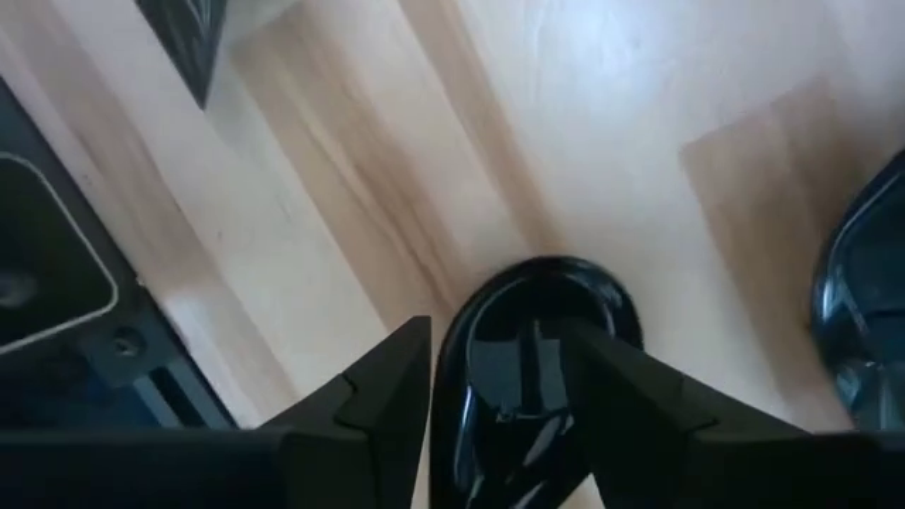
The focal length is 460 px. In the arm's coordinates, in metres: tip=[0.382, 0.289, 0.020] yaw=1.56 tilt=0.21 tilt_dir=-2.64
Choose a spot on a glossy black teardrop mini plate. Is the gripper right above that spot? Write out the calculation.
Glossy black teardrop mini plate: pixel (530, 352)
Where the gripper would land: (499, 324)
Gap right in the image ≈ 0.008 m
Gap up in the image ≈ -0.007 m
Image right, in the arm's axes = (cos(yaw), sin(yaw)) = (cos(1.56), sin(1.56)) = (0.011, 1.000)
Image up, in the arm's axes = (-sin(yaw), cos(yaw)) = (-1.000, 0.011)
Move = gap right × image right + gap up × image up = 0.008 × (0.011, 1.000) + (-0.007) × (-1.000, 0.011) = (0.007, 0.008) m
Goal = tip + move = (0.382, 0.289) + (0.007, 0.008) = (0.389, 0.297) m
Distance to move = √(0.007² + 0.008²) = 0.011 m
Lined up (within 0.02 m)? 0.011 < 0.02, so yes
